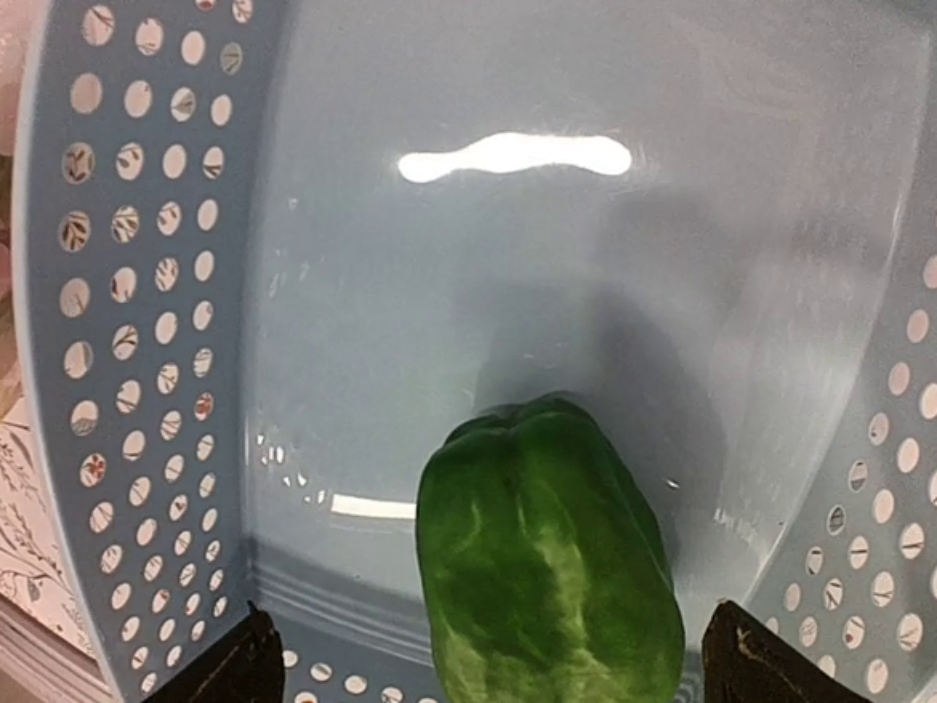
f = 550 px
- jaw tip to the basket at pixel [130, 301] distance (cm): 11
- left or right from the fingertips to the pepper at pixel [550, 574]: right
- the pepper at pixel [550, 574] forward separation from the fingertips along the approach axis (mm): 20
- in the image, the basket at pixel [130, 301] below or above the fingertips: above
